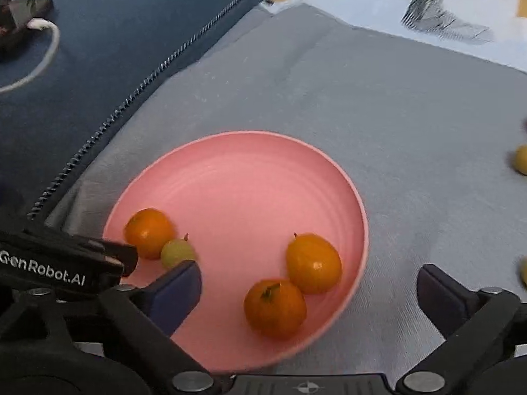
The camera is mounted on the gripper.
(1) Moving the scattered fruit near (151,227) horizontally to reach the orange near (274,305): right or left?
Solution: right
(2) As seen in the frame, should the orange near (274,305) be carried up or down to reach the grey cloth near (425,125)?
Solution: up
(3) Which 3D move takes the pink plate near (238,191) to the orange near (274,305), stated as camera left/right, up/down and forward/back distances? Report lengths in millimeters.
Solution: right: 36, down: 66 and back: 86
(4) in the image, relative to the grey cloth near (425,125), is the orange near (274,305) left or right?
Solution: left
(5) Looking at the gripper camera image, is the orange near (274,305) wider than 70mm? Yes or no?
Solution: no
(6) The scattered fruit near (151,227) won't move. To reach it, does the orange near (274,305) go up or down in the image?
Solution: up
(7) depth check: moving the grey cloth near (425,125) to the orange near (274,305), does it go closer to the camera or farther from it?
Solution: closer
